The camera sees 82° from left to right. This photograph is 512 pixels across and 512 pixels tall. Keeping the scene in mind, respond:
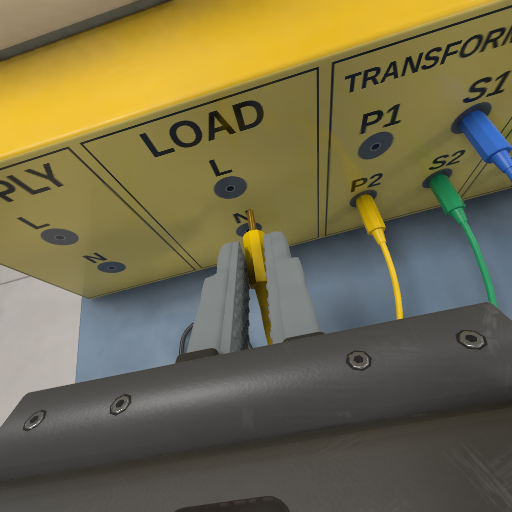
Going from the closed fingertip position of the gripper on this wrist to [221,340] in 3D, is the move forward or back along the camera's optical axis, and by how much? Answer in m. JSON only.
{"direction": "back", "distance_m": 0.063}

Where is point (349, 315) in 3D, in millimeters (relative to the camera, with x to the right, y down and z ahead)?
(77, 49, 241)

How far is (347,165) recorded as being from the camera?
0.188 m

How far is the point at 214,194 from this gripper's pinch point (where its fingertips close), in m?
0.059

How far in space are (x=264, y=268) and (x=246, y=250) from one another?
0.049 feet

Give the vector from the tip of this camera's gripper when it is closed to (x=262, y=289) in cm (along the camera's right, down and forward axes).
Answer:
(0.3, 1.8, -1.0)

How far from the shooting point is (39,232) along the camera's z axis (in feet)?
0.617

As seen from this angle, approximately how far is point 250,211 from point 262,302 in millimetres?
53

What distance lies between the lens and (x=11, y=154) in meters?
0.137

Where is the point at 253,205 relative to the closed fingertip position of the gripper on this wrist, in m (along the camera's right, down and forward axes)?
(-0.002, -0.034, 0.054)

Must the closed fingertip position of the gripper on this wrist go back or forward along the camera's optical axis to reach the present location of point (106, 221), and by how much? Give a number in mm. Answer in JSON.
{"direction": "forward", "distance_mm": 38}

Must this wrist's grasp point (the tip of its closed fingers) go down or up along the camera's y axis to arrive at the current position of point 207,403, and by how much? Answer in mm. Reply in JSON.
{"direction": "down", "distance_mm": 30}

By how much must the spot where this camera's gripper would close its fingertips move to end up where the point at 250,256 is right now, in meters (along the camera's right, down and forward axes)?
(-0.003, 0.002, -0.004)

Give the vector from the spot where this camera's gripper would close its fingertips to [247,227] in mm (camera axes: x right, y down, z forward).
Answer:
(-7, -21, 78)

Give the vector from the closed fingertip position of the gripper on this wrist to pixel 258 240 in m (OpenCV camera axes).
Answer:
(0.001, -0.007, -0.001)

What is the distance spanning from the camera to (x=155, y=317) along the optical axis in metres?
0.274

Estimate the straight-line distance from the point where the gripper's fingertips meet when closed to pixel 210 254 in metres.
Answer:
0.113

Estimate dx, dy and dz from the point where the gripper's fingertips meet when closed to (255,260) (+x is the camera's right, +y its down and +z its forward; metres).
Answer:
(0.000, 0.004, -0.006)

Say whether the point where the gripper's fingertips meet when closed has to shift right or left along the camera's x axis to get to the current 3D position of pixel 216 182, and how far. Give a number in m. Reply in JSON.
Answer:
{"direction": "left", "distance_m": 0.024}
